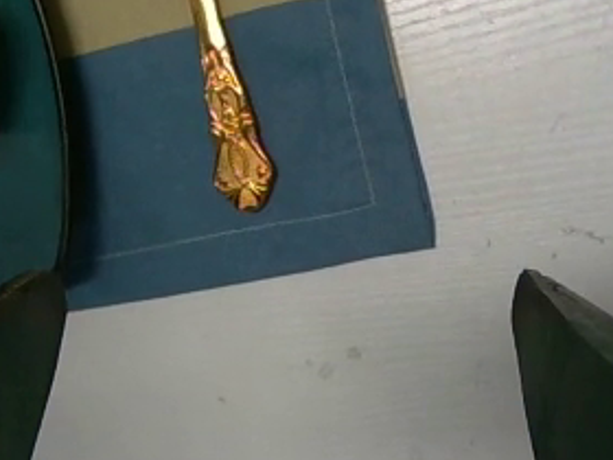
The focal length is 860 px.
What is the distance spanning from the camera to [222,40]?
34.2 centimetres

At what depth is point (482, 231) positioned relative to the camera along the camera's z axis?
322 millimetres

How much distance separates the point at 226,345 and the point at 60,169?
3.99 inches

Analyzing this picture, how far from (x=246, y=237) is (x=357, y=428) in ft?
0.297

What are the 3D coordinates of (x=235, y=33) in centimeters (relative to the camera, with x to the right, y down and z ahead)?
(-2.8, -7.8, 34.1)

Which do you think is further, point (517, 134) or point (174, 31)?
point (174, 31)

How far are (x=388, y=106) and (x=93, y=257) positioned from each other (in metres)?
0.150

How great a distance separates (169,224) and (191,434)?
0.094 m

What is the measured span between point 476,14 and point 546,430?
0.686ft

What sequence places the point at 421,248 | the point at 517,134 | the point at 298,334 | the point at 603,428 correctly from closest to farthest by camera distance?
the point at 603,428
the point at 517,134
the point at 421,248
the point at 298,334

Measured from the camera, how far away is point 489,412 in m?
0.334

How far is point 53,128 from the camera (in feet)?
1.171

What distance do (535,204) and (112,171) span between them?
178 mm

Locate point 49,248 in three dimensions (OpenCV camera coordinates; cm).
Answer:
(-10.9, 0.8, 36.7)

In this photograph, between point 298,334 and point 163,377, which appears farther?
point 163,377

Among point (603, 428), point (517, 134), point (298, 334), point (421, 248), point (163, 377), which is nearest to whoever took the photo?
point (603, 428)

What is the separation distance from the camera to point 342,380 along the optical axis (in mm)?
353

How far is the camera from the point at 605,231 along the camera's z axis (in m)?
0.308

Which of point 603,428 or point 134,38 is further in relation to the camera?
point 134,38

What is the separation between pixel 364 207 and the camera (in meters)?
0.336

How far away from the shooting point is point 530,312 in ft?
0.469

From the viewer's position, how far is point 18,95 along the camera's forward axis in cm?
36.2

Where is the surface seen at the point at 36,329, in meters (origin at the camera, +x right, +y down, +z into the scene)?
(-0.043, 0.016, 0.139)
